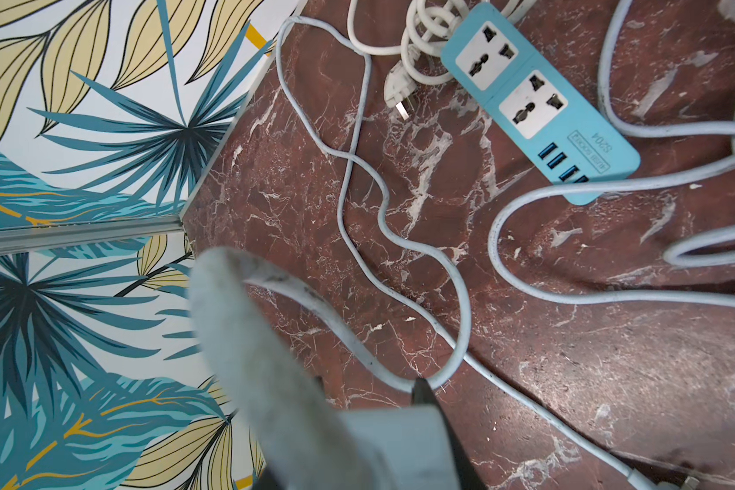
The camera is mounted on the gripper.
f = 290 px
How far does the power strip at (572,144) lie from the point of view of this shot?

around 0.214 metres

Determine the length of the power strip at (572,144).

around 0.154 metres

